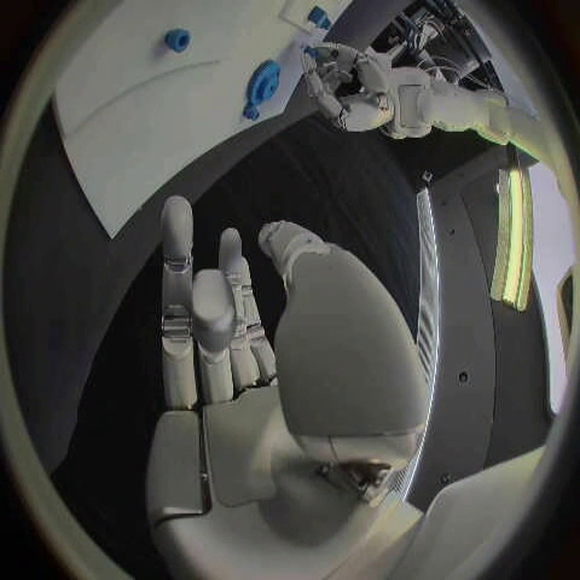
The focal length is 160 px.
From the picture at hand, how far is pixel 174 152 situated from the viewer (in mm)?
128

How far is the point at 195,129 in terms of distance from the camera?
0.434 feet

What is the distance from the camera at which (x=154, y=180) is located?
125 millimetres

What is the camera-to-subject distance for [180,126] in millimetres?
110

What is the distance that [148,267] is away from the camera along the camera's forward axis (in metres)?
0.199

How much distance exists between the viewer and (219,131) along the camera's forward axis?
0.562ft

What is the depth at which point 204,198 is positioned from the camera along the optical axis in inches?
10.80
